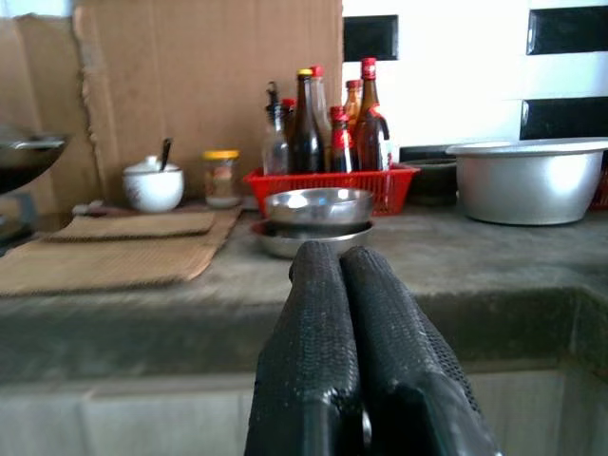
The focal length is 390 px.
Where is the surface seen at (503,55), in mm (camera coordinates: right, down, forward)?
(449, -378, 863)

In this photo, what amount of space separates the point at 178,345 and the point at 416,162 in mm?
681

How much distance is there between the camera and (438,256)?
46.1cm

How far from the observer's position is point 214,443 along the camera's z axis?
15.31 inches

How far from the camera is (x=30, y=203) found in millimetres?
719

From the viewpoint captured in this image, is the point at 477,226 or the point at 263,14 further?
the point at 263,14

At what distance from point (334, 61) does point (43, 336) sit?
0.728 metres

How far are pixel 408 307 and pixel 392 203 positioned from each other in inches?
25.29

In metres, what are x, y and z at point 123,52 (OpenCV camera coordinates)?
(-0.382, -0.363, 0.818)

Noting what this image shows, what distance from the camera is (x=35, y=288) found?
0.386 metres

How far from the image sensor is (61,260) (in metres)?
0.482

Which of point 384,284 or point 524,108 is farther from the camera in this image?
point 524,108

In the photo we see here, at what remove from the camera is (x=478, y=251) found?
1.561ft

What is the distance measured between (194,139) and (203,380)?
0.613 m

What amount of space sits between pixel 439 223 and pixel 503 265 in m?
0.206

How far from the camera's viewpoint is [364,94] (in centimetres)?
69.8

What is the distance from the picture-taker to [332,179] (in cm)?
66.1

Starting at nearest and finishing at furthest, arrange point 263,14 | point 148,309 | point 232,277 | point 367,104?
point 148,309
point 232,277
point 367,104
point 263,14

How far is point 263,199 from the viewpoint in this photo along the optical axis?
67.7cm

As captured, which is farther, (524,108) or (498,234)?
(524,108)

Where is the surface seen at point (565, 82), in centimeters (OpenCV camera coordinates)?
(59.8, -32.2, 87.5)

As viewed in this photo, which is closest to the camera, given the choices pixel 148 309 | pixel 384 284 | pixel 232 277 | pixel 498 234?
pixel 384 284

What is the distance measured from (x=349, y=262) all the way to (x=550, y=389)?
0.406 meters
